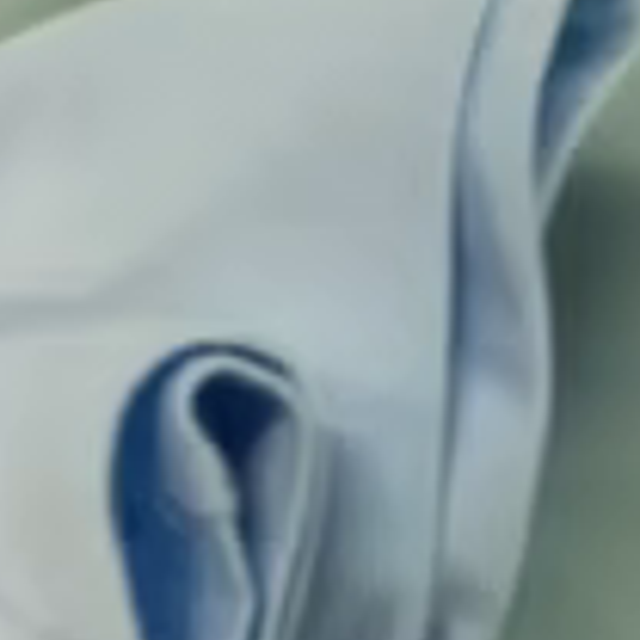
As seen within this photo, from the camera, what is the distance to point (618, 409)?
184 mm

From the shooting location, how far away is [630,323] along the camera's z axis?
0.594ft

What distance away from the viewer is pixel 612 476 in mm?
186

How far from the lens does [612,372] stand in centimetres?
18.4
